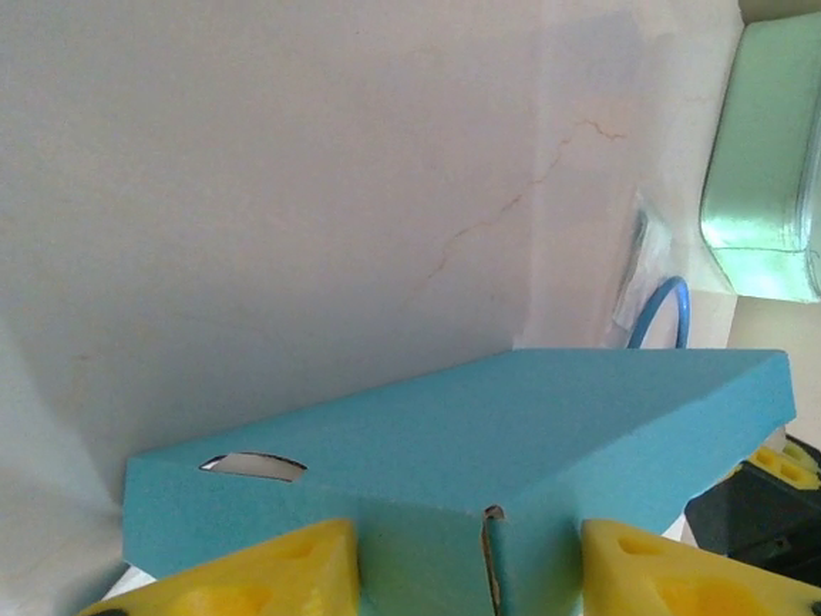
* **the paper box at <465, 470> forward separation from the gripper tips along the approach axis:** 14 millimetres.
